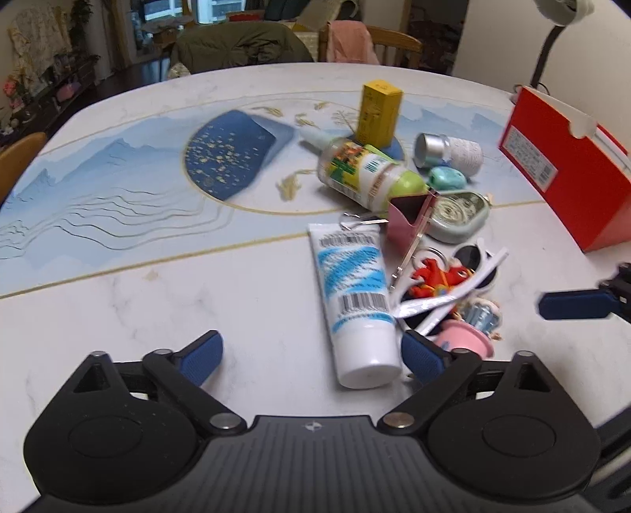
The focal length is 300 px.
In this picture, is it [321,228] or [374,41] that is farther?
[374,41]

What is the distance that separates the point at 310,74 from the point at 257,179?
34.3cm

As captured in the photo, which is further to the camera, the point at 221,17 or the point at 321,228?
the point at 221,17

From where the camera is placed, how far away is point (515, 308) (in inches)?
7.62

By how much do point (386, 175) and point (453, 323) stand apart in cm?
11.6

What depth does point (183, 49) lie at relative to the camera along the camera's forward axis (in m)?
0.85

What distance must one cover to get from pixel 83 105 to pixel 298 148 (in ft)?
12.20

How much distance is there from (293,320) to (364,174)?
0.393ft

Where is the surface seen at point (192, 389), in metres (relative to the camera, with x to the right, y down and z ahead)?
(-0.034, 0.036, 0.073)

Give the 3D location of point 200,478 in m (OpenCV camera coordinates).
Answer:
(-0.020, 0.038, 0.039)

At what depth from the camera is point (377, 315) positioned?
0.502ft

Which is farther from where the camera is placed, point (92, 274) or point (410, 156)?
point (410, 156)

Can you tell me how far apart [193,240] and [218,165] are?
0.335 ft

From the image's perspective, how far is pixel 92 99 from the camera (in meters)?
2.36

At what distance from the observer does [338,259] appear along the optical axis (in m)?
0.19

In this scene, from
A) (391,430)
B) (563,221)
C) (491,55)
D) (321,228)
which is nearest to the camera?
(391,430)

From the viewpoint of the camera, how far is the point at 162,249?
0.691ft

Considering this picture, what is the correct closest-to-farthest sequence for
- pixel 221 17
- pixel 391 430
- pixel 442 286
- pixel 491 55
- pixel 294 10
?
pixel 391 430 < pixel 442 286 < pixel 491 55 < pixel 294 10 < pixel 221 17

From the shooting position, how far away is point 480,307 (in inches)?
6.63

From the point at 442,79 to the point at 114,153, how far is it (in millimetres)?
687

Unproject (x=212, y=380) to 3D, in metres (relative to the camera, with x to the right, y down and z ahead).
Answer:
(-0.058, 0.068, 0.155)

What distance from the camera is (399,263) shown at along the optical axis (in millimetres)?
211

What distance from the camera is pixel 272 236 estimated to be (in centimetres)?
22.3
